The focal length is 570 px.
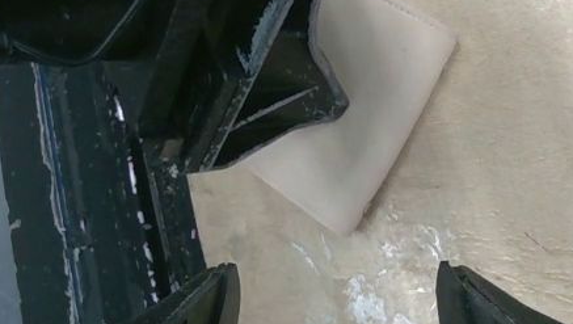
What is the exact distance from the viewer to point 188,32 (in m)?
0.168

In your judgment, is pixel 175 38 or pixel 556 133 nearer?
pixel 175 38

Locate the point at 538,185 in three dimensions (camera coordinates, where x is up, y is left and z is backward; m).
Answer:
(-0.010, -0.105, -0.228)

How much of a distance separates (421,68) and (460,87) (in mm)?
21

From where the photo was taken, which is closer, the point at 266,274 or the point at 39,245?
the point at 266,274

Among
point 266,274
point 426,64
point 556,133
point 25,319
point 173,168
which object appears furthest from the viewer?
point 25,319

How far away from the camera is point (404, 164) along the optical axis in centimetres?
26.0

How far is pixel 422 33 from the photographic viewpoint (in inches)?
10.18

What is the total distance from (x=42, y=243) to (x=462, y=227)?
26.8 cm

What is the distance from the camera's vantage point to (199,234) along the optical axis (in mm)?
322

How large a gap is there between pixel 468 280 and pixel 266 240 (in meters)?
0.187

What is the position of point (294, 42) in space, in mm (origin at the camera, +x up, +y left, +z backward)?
(42, -3, -201)

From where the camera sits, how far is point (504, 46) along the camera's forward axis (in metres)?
0.238

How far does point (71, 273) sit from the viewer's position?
1.194ft

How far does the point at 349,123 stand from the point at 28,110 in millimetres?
234

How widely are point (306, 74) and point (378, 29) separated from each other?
0.070 m

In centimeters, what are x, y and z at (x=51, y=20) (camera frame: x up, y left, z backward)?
(3.8, 6.2, -15.8)

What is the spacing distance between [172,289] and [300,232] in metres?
0.091

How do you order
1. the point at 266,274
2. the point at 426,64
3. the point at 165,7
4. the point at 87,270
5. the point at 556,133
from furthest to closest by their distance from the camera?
the point at 87,270
the point at 266,274
the point at 426,64
the point at 556,133
the point at 165,7

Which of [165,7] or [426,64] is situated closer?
[165,7]

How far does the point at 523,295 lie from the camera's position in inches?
8.99

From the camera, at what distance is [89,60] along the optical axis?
173 millimetres

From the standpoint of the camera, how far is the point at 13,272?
1.283ft
